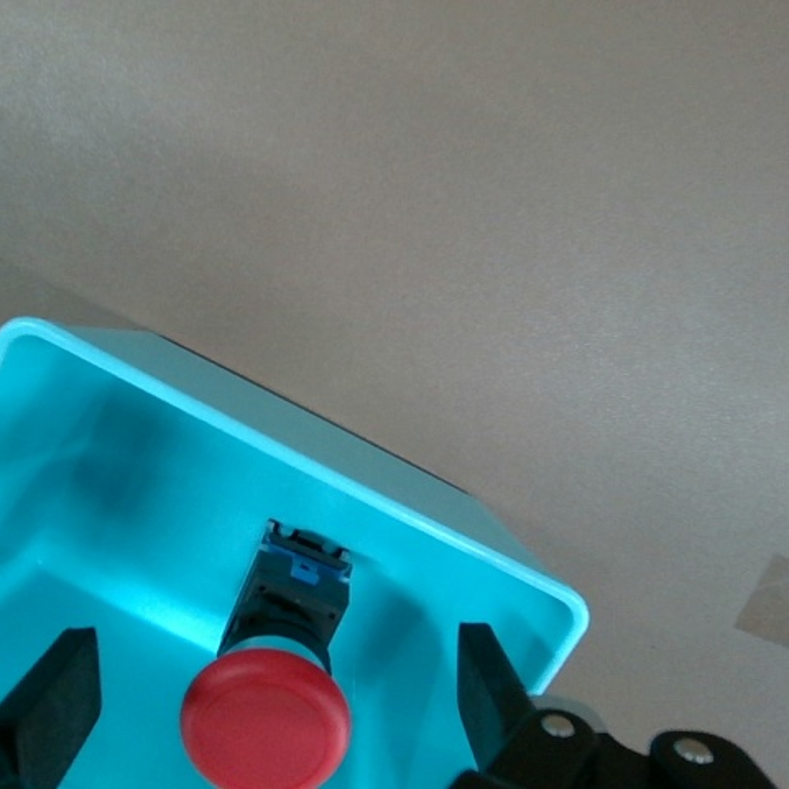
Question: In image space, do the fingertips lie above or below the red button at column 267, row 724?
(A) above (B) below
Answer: A

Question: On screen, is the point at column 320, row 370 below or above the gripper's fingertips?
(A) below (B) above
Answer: B

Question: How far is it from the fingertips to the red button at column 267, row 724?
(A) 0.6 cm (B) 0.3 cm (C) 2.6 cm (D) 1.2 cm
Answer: C

